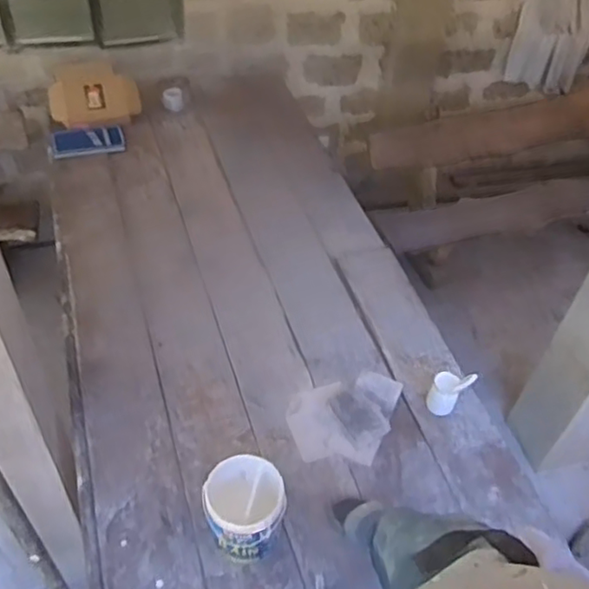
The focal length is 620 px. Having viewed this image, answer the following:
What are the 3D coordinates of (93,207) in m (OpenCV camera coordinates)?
(-0.742, -0.320, 2.273)

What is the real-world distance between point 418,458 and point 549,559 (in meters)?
0.368

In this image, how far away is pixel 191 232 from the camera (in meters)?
2.235

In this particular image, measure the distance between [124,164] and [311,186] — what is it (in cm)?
74.3

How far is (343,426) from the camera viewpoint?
63.46 inches

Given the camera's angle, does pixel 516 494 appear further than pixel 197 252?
No

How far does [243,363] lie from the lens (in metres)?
1.795

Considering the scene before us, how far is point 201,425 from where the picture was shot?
1.635m

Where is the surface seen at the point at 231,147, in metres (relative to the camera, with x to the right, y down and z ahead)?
(-0.285, -0.661, 2.788)

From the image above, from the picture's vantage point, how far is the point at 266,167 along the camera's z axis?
2816 mm

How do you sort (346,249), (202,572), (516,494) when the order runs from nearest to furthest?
(202,572) < (516,494) < (346,249)

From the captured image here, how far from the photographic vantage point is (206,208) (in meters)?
2.329

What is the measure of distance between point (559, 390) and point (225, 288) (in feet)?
3.995

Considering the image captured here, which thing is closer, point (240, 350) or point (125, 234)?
point (240, 350)

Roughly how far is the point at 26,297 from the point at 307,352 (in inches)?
59.70

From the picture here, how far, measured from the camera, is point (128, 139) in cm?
260.3

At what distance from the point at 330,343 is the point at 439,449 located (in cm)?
43.3

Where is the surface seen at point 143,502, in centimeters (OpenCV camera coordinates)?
(-36.0, 49.6, 146.2)

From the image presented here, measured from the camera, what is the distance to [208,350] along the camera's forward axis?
182.1 centimetres

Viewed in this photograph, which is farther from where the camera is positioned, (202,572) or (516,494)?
(516,494)

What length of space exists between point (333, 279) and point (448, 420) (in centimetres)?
60.2

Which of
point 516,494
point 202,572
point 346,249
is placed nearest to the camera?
point 202,572

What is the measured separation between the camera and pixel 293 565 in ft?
4.542
